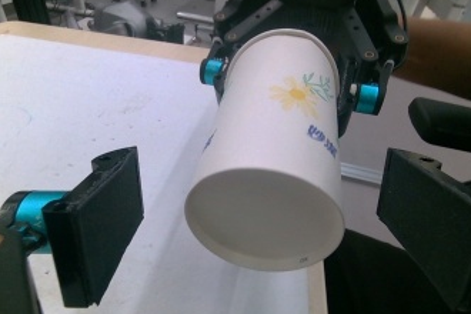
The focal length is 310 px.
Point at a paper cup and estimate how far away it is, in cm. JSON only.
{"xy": [263, 211], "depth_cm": 10.4}
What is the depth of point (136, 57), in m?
0.491
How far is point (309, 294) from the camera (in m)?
0.221
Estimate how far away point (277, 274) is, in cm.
23.3
